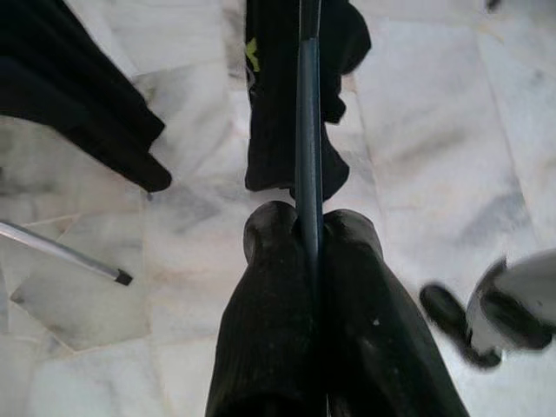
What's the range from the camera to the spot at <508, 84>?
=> I'd say 86.2cm.
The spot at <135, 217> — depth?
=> About 82.6cm.
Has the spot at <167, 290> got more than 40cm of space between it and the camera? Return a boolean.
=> true
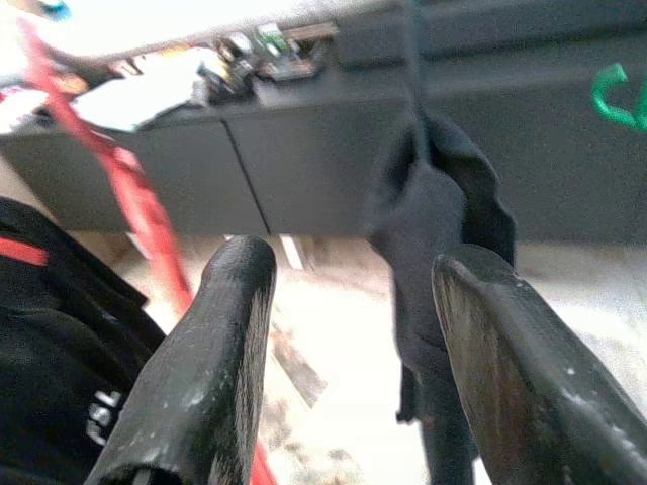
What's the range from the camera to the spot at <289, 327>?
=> I'd say 109.4cm.
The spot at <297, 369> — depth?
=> About 99.0cm.
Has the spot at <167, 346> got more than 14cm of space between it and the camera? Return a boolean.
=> false
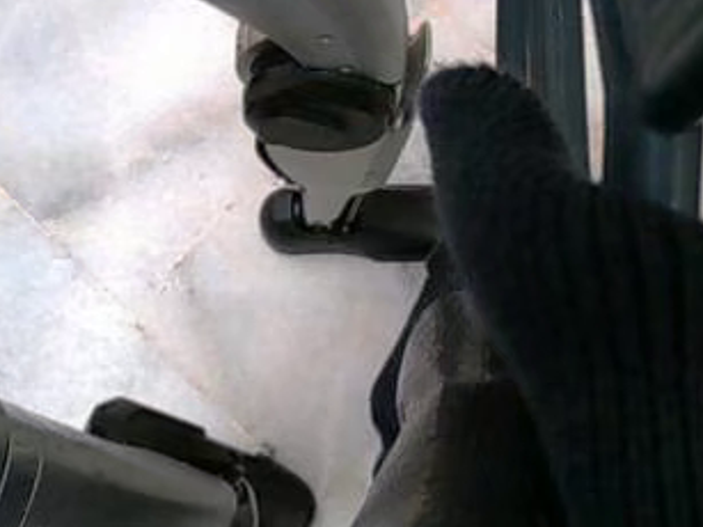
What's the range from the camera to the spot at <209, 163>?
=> I'd say 88.4cm.
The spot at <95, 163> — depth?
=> About 90.3cm.
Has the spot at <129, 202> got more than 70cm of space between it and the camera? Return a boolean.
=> true
